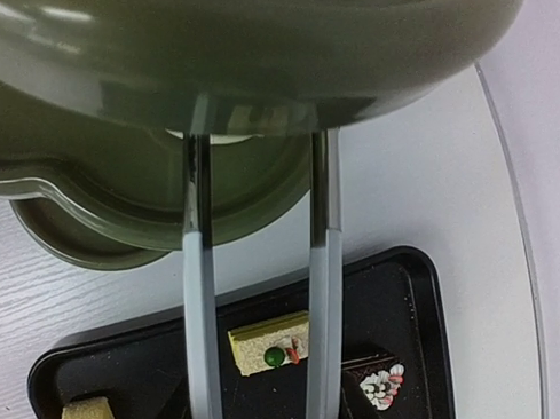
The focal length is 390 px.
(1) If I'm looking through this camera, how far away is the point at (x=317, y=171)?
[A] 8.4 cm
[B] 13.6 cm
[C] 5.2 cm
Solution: [A]
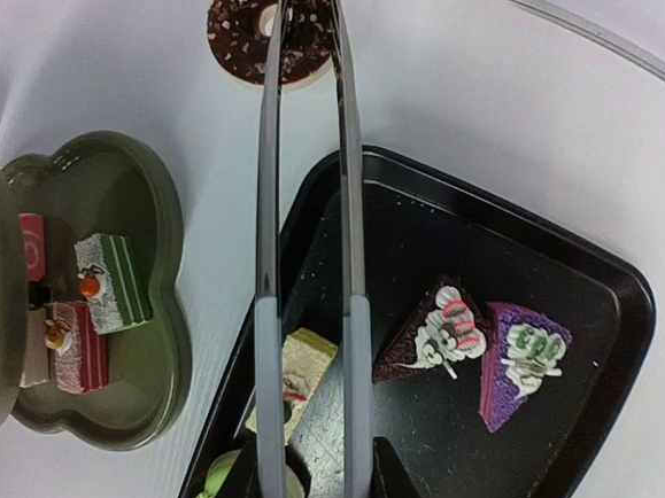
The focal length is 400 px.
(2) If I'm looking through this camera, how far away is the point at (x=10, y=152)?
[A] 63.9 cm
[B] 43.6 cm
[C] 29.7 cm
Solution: [C]
